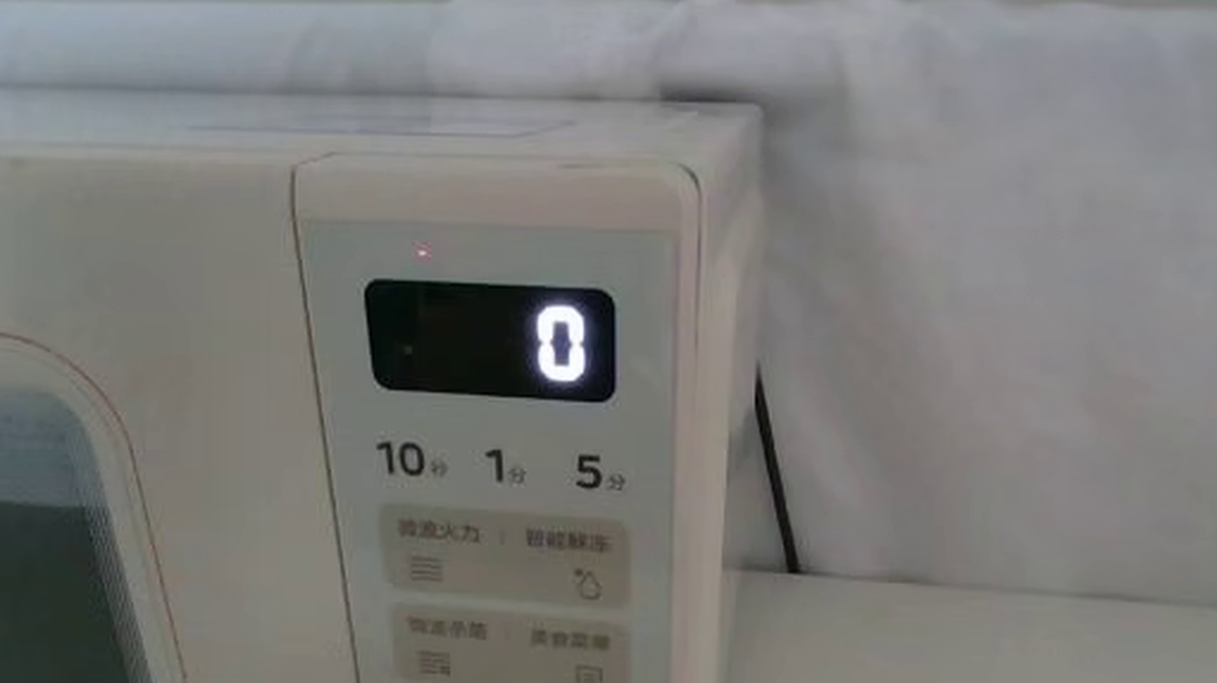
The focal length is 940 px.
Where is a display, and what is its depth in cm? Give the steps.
Location: (482, 339)
Edge pixels: (370, 335), (615, 346)
Size in the image = √((615 − 370)² + (346 − 335)²) = 245 px
Actual size ≈ 5.2 cm
Depth = focal length × actual size ÷ size in the image = 940 × 5.2 ÷ 245 = 20.0 cm
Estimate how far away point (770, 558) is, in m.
0.54
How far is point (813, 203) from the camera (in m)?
0.45
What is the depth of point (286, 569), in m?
0.22
